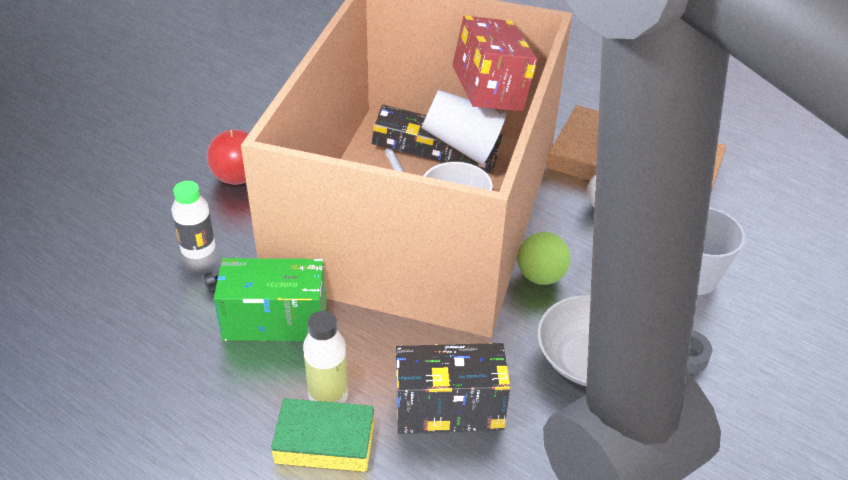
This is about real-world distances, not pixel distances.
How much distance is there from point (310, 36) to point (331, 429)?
83.4cm

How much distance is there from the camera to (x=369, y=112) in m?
1.426

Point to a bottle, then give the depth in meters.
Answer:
(325, 359), 0.963 meters

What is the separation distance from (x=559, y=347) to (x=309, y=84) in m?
0.447

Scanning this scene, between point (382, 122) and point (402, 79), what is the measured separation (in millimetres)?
100

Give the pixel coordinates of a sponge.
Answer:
[323,434]

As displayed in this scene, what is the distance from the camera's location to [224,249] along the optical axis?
3.954 feet

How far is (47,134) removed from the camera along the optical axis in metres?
1.373

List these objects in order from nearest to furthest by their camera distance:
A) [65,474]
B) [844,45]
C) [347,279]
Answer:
[844,45], [65,474], [347,279]

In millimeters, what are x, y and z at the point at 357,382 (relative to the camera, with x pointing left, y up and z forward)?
(76, -163, 1053)

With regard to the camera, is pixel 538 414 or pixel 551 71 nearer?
pixel 538 414

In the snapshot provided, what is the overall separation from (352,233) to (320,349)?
157 millimetres

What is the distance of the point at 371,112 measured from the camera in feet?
4.679

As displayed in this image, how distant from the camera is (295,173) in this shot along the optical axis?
101.6 cm

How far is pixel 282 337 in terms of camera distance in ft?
3.577

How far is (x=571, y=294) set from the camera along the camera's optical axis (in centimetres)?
116.0

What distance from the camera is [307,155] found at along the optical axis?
39.38 inches

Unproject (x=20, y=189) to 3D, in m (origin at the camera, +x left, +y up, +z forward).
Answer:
(0.563, 0.070, 1.282)

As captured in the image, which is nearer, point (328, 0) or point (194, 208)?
point (194, 208)
